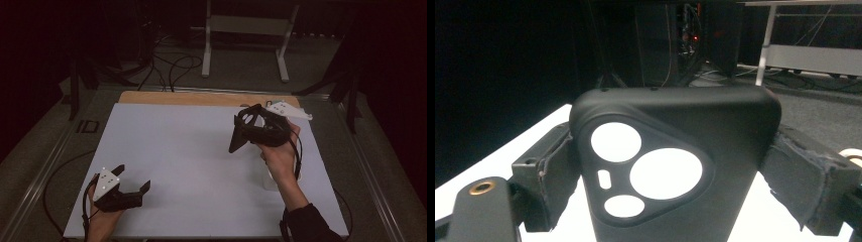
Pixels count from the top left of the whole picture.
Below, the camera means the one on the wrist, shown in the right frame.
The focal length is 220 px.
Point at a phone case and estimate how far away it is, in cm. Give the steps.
Pixel: (677, 171)
Edge pixels: (581, 166), (760, 162)
Apparent span = √((760 − 581)² + (166 − 162)²) = 179 px
True span ≈ 7.0 cm
Depth = focal length × true span / apparent span = 220 × 7.0 / 179 = 8.6 cm
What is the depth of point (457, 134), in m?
0.91
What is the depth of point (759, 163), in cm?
8.7
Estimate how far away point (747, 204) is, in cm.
32.8
